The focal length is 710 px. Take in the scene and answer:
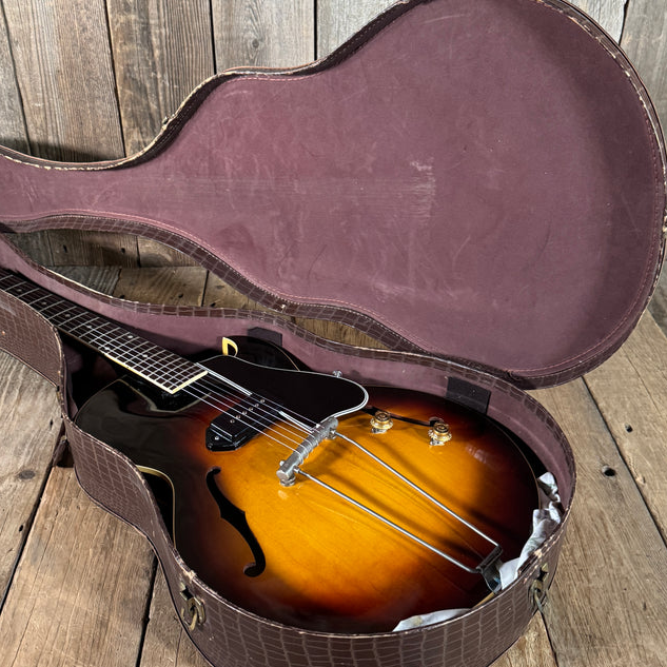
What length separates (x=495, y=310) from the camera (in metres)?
1.08

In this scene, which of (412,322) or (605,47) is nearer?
(605,47)

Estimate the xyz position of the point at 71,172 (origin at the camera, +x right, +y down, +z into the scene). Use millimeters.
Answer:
(-488, -299, 1293)

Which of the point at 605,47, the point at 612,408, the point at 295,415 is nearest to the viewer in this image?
the point at 605,47

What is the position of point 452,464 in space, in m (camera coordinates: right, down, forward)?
(0.16, 0.18, 0.96)

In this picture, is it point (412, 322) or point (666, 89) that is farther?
point (666, 89)

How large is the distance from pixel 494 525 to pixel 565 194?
1.44 ft

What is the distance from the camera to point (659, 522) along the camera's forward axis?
106cm

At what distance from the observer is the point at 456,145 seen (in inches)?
39.6

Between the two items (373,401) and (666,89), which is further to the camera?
(666,89)

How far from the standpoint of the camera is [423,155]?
104 centimetres

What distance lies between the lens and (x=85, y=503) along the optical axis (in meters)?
1.05

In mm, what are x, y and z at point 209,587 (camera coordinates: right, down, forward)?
(-131, 268, 731)

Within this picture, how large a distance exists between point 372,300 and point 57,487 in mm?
586

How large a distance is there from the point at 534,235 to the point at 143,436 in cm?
62

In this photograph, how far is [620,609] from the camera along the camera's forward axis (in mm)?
938

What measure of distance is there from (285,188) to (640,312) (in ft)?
1.86

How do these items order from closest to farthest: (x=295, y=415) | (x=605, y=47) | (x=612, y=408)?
(x=605, y=47) → (x=295, y=415) → (x=612, y=408)

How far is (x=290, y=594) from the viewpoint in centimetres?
78

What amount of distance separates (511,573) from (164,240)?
0.83m

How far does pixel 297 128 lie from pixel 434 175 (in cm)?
23

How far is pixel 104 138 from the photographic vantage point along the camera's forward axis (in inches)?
59.6

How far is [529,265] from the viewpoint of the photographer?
3.38 feet
